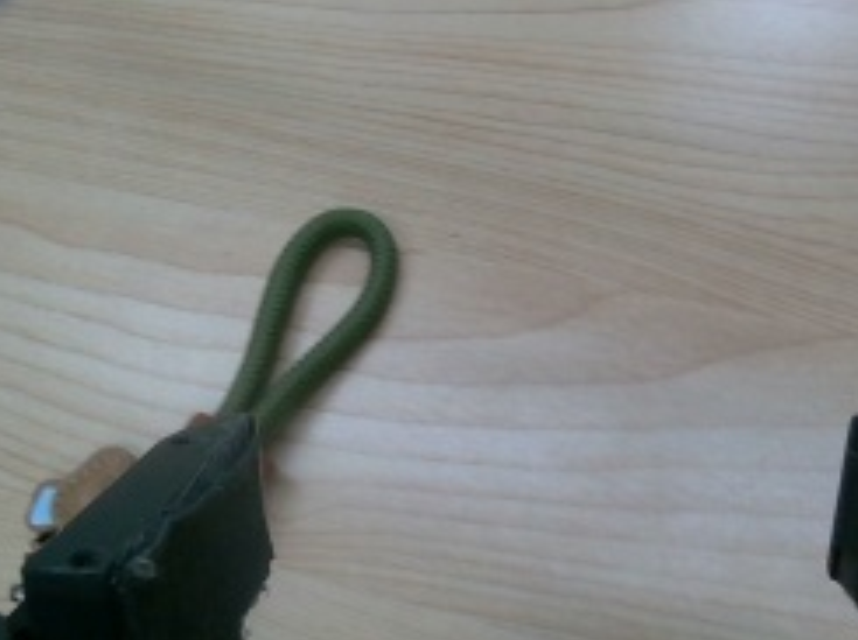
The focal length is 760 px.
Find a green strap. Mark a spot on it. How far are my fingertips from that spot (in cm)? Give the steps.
Where the fingertips would meet: pixel (548, 459), depth ≈ 11.2 cm
Green strap: pixel (246, 393), depth ≈ 18.0 cm
Forward = object depth - fingertip depth = 18.0 - 11.2 = 6.8 cm
Right of the fingertips ≈ -6.6 cm
Down from the fingertips ≈ -1.2 cm
Total distance = √(forward² + right² + down²) = √(6.8² + (-6.6)² + (-1.2)²) = 9.6 cm
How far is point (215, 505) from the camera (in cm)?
8.0
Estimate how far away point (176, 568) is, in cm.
7.2
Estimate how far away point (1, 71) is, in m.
0.230
